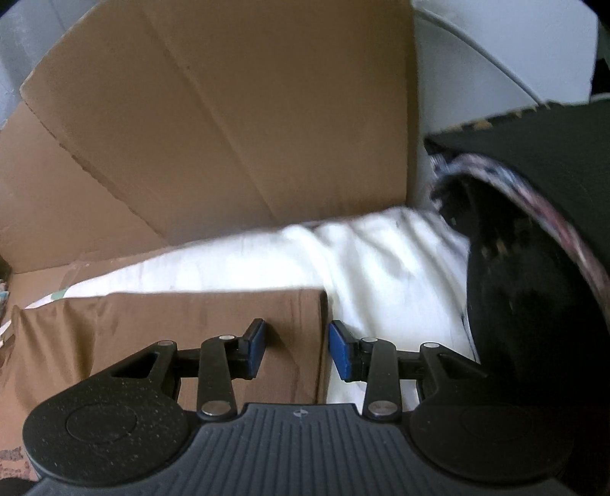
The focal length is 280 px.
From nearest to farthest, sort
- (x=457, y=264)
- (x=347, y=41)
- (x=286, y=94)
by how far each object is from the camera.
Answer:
1. (x=347, y=41)
2. (x=286, y=94)
3. (x=457, y=264)

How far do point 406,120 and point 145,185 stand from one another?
7.22 inches

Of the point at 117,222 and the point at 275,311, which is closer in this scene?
the point at 275,311

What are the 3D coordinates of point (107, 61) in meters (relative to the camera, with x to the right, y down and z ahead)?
(-0.102, -0.104, 0.094)

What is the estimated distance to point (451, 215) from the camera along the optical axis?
0.118 metres

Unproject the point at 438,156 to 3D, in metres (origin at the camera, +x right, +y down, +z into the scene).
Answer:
(0.059, -0.044, 0.107)

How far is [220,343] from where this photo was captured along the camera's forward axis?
8.9cm

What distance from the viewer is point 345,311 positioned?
0.146 metres

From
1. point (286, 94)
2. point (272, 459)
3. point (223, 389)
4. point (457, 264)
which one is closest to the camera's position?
point (272, 459)

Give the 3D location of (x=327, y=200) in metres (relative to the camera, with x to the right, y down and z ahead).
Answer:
(0.018, -0.040, 0.193)

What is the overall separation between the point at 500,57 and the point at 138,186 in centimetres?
27.4

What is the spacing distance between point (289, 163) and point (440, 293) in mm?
117

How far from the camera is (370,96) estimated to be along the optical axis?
124 mm

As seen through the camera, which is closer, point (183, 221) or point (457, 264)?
point (457, 264)

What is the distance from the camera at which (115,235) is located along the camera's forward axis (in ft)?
0.798

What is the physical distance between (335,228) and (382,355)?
108 mm

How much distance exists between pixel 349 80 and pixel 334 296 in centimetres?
11.3

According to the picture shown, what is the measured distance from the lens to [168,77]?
4.38 inches

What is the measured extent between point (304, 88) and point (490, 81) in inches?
5.08

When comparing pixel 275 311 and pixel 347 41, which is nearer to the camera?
pixel 347 41

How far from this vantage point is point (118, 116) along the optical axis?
0.421 ft

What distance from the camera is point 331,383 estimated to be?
5.17 inches

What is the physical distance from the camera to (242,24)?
0.091 metres
